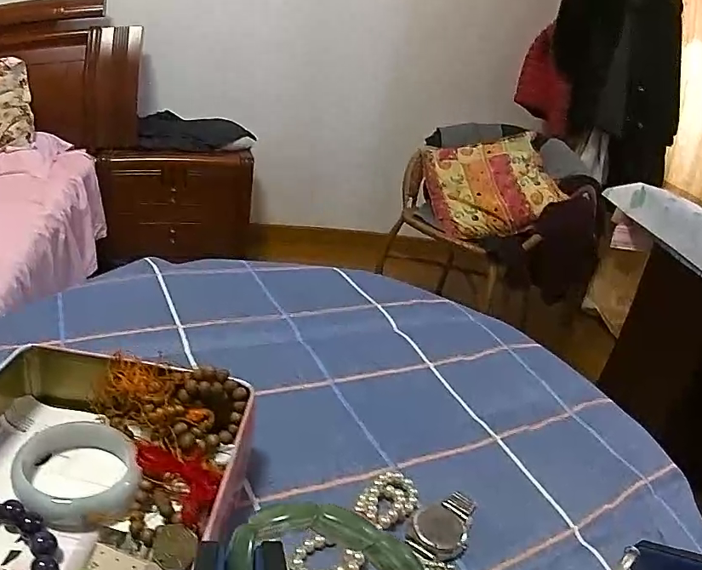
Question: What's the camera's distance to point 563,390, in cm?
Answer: 42.7 centimeters.

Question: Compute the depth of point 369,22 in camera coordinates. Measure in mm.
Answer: Looks like 2060 millimeters.

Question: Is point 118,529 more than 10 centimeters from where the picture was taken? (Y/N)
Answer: Y

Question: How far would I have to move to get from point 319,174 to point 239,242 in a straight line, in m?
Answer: Close to 0.603 meters.

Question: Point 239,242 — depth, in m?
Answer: Roughly 1.862 meters from the viewpoint.

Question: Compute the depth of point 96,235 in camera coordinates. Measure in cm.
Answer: It's about 155.8 centimeters away.

